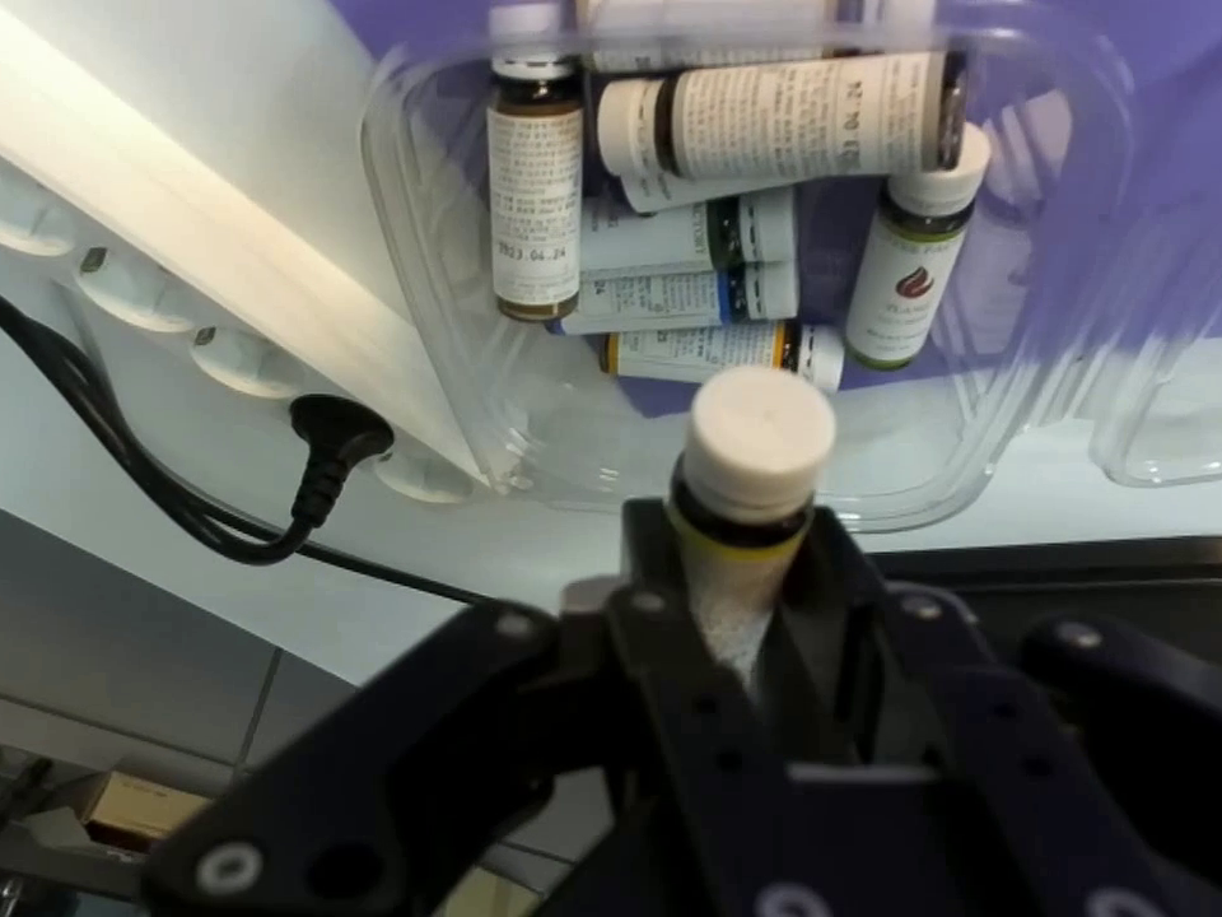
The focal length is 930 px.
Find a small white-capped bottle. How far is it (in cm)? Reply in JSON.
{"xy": [759, 443], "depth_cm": 13.3}
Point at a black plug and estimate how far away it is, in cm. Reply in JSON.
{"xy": [346, 434], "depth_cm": 34.0}
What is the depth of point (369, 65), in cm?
25.7
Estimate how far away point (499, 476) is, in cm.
34.6
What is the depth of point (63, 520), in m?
0.61
